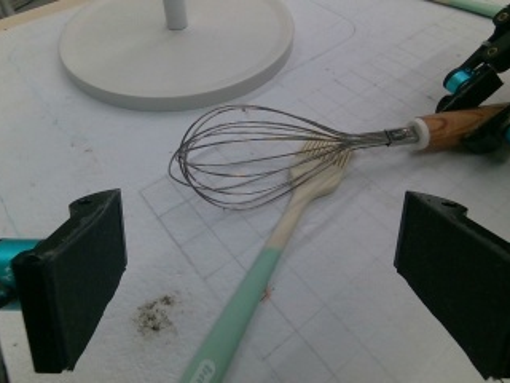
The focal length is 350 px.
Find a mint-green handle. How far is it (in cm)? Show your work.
Location: (227, 339)
Endpoints: (223, 311), (246, 325)
Size in pixels = √((246 − 223)² + (325 − 311)²) = 27 px
Physical size ≈ 1.3 cm
Depth = focal length × physical size / size in pixels = 350 × 1.3 / 27 = 16.9 cm
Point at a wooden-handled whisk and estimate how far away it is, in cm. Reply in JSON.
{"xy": [235, 158], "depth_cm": 22.7}
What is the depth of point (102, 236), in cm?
8.7
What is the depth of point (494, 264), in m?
0.07
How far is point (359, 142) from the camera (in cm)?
21.3
